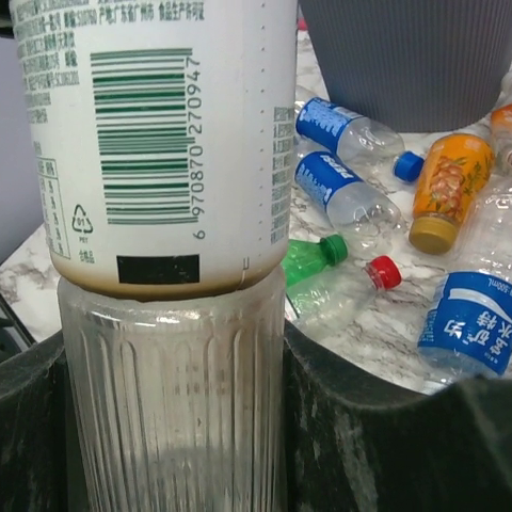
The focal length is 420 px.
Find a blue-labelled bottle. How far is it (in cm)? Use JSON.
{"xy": [366, 218], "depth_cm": 41.9}
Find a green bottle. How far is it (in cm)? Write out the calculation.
Position in the image: (306, 258)
Edge pixels: (304, 241), (319, 271)
Apparent size = √((319 − 304)² + (271 − 241)²) = 34 px
Physical size ≈ 3.5 cm
Depth = focal length × physical size / apparent size = 420 × 3.5 / 34 = 43.2 cm
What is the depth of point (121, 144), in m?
0.07
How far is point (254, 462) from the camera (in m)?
0.08
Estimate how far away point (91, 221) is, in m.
0.07
